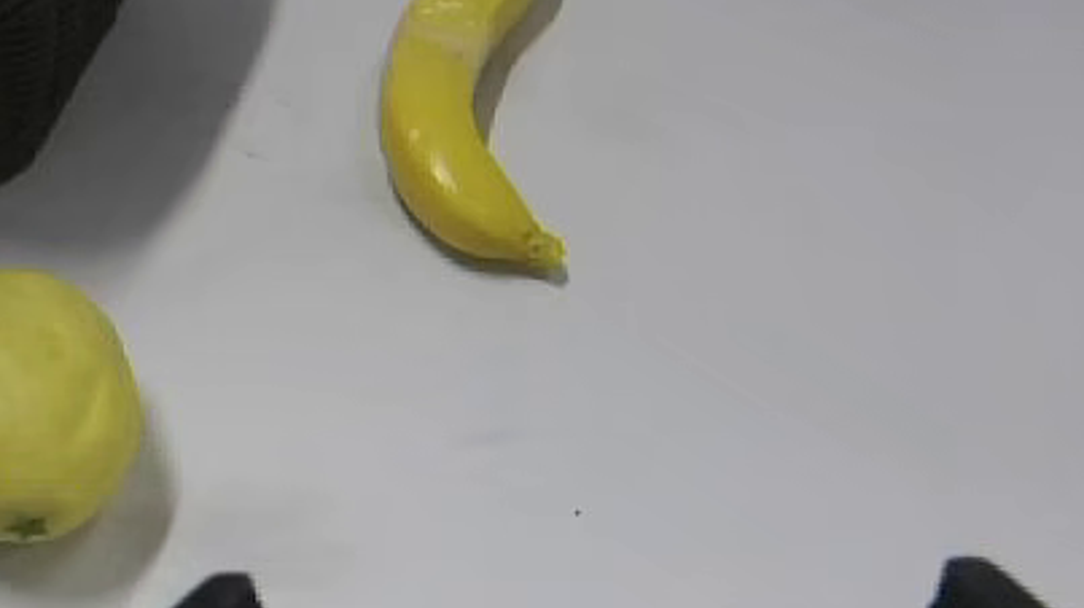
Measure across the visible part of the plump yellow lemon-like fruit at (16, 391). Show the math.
Actual size ≈ 8.0 cm
Opposite edges: (16, 270), (16, 544)
Size in pixels = 544 - 270 = 274 px
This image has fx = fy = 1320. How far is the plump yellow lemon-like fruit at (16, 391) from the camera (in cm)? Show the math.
Depth = focal length · actual size / size in pixels = 1320 · 8.0 / 274 = 38.5 cm
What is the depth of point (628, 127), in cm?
53.4
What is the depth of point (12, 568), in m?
0.39
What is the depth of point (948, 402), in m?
0.45
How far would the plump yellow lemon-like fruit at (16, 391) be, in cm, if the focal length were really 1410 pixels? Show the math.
Depth = focal length · actual size / size in pixels = 1410 · 8.0 / 274 = 41.2 cm
